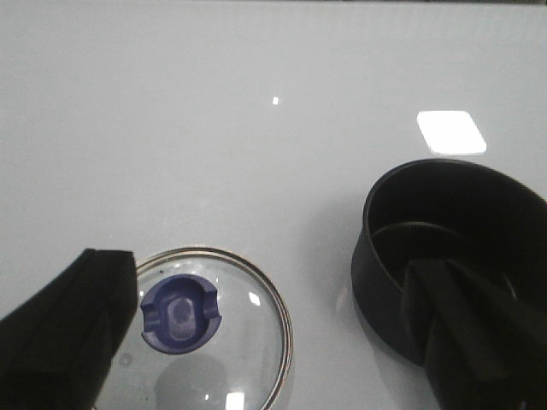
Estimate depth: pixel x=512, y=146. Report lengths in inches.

21 in

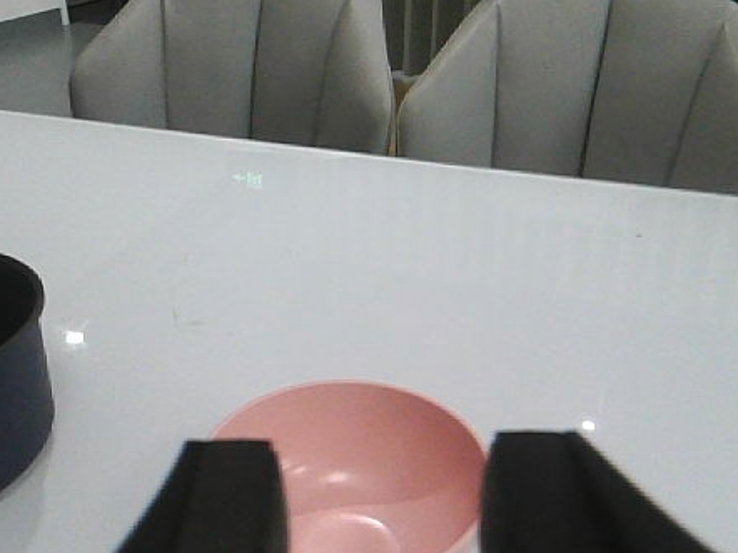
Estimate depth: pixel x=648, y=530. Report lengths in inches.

3 in

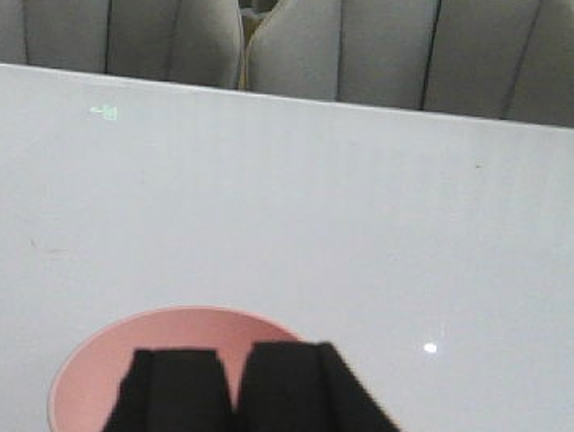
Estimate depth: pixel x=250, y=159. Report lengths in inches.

30 in

